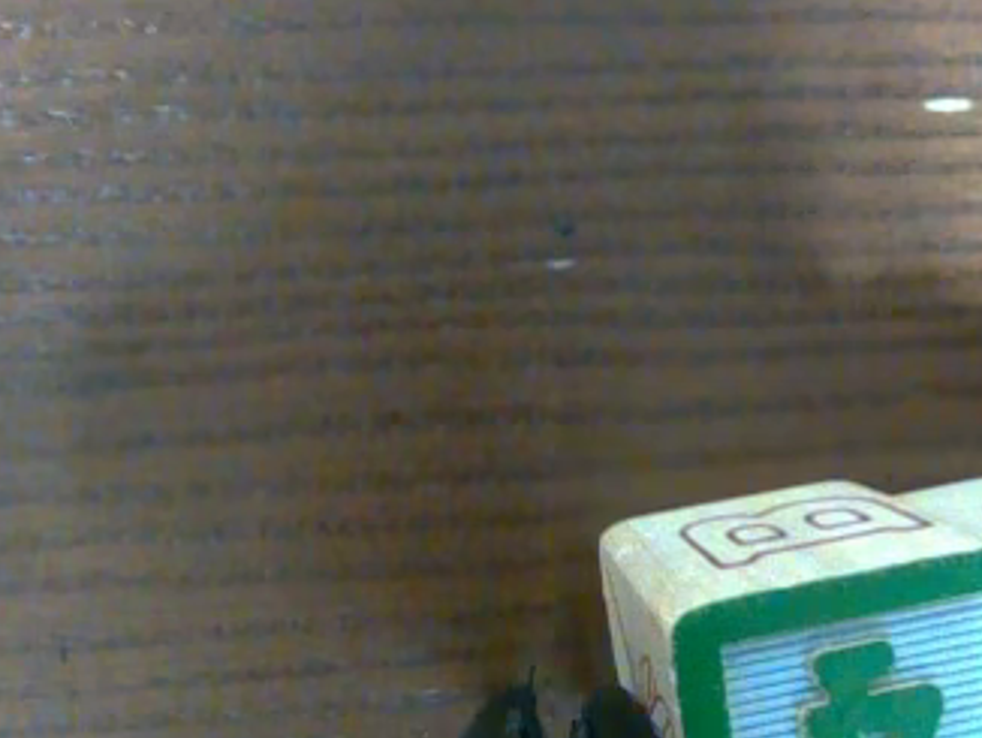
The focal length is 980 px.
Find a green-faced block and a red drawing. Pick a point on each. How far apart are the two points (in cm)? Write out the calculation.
Green-faced block: at (826, 619), depth ≈ 7.7 cm
Red drawing: at (739, 537), depth ≈ 9.0 cm
Gap in the image plane ≈ 0.6 cm
Depth gap = 9.0 - 7.7 = 1.3 cm
Straight-line distance = sqrt(gap in the image plane^2 + depth gap^2) = sqrt(0.6^2 + 1.3^2) = 1.4 cm
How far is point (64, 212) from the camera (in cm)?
9.2
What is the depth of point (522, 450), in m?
0.10
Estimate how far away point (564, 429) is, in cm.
10.0
